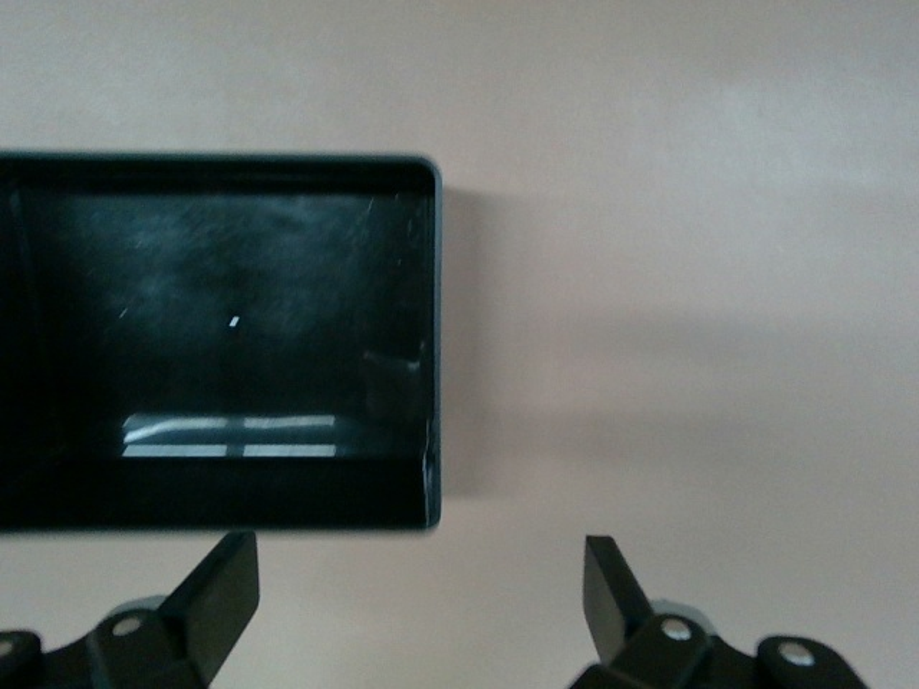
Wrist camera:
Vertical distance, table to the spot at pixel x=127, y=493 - 2 in
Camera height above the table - 17 in
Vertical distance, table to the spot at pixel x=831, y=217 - 0 in
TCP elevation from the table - 11 in
